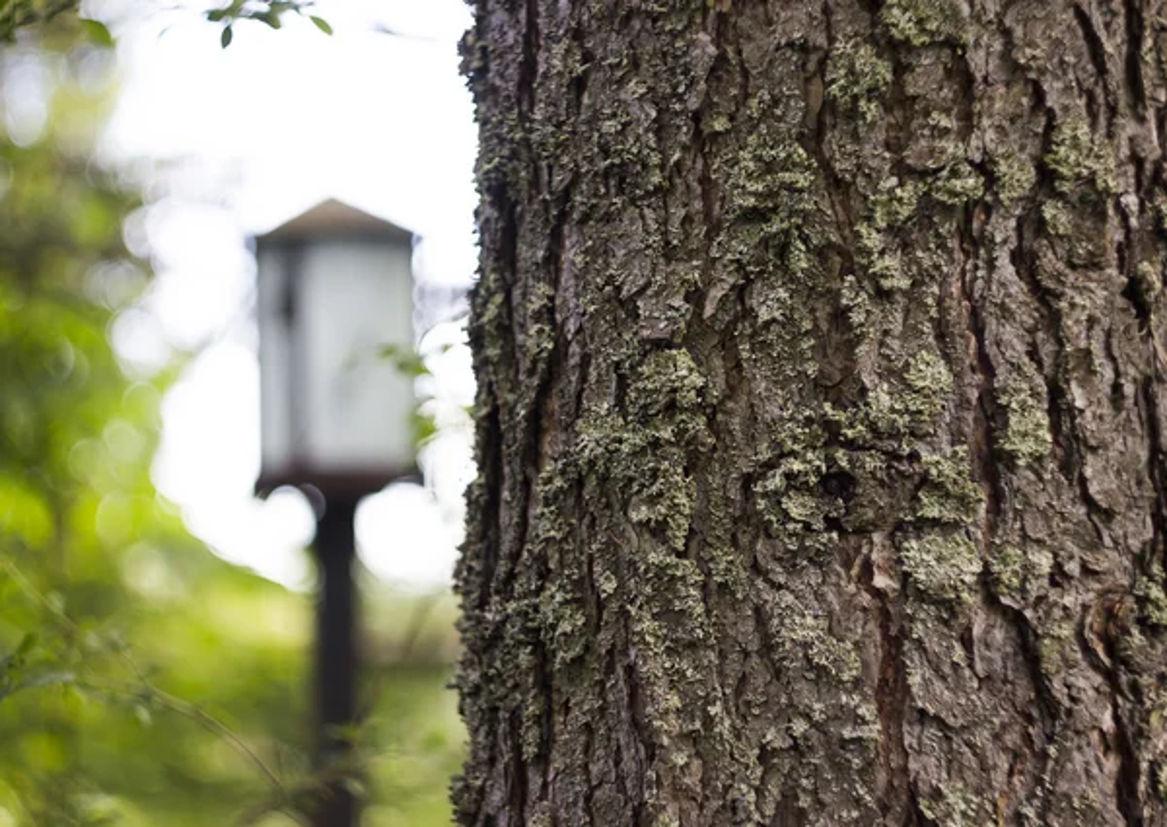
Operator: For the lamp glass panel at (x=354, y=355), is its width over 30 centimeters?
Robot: no
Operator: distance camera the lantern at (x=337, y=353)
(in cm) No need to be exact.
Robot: Somewhere near 260 centimeters.
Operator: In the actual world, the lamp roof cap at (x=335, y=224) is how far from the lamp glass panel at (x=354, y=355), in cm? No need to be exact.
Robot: Best guess: 27 centimeters.
